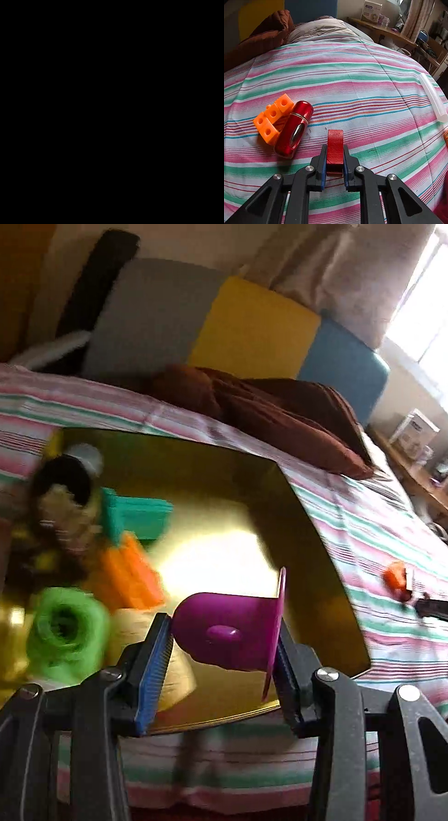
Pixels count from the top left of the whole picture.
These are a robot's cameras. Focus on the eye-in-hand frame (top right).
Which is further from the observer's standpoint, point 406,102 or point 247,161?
point 406,102

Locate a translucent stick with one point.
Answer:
[432, 98]

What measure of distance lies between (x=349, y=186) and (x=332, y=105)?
0.111 metres

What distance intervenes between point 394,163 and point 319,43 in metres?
0.332

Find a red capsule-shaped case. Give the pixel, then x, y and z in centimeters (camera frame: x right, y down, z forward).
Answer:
[293, 131], at (-4.5, 2.0, 10.5)

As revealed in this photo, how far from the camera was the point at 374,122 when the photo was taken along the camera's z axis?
0.473ft

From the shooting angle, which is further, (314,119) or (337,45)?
(337,45)

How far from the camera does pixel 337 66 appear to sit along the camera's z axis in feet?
0.675

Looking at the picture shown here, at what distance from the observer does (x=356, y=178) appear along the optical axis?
6.7cm

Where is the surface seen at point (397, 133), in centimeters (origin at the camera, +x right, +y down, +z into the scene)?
(9.3, 3.1, 13.8)

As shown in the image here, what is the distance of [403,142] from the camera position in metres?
0.131

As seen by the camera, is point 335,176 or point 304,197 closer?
point 304,197

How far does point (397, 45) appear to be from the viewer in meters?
0.682

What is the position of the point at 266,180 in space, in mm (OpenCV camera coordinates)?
(-83, 79, 86)

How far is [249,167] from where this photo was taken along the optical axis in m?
0.088

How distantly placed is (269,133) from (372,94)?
0.164 m

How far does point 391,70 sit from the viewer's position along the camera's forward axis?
0.230 m

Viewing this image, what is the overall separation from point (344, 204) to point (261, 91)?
21.2 centimetres

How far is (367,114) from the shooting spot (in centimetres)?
15.0
